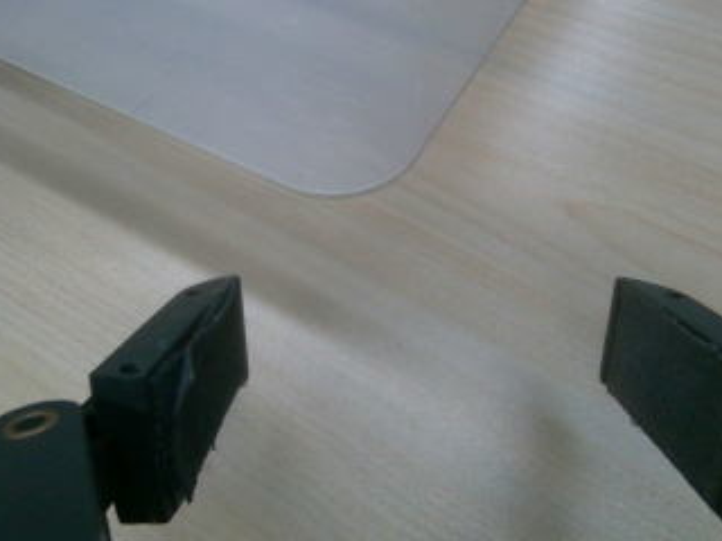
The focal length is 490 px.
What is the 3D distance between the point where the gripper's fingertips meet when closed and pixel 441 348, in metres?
0.02

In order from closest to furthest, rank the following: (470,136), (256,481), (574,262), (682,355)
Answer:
(682,355) → (256,481) → (574,262) → (470,136)

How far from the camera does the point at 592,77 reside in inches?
6.95

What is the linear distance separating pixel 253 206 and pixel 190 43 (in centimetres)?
8.5

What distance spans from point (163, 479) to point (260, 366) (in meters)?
0.06

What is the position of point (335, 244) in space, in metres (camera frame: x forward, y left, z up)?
(0.140, 0.007, 0.007)

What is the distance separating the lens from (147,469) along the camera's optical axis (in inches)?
2.53

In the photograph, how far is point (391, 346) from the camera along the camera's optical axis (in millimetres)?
124

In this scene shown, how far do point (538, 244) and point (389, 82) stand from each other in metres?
0.08

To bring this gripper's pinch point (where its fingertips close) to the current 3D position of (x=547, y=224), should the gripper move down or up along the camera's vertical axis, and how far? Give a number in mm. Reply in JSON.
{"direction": "up", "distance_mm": 20}

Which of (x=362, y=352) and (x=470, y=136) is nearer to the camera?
(x=362, y=352)

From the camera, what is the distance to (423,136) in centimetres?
16.2

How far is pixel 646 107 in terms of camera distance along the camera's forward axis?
168 millimetres

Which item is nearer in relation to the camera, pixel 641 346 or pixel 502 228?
pixel 641 346

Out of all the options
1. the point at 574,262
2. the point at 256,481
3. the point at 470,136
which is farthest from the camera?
the point at 470,136

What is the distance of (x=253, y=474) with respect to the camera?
0.11 meters

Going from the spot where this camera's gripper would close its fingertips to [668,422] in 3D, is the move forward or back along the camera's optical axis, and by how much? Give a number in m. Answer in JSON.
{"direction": "back", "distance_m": 0.036}

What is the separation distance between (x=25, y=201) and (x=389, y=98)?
0.12m

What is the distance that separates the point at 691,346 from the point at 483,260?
6.9 centimetres

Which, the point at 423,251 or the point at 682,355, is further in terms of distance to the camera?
the point at 423,251

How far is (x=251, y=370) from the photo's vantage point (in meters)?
0.12

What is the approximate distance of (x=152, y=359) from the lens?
65 mm

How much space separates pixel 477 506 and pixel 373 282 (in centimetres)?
6.0

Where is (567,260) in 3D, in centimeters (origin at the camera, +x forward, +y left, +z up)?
(13.6, -5.8, 0.3)

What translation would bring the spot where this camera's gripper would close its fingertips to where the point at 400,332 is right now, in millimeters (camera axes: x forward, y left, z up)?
(14, 3, -9)

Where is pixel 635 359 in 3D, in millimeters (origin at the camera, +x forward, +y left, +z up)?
(84, -48, -16)

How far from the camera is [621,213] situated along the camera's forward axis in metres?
0.14
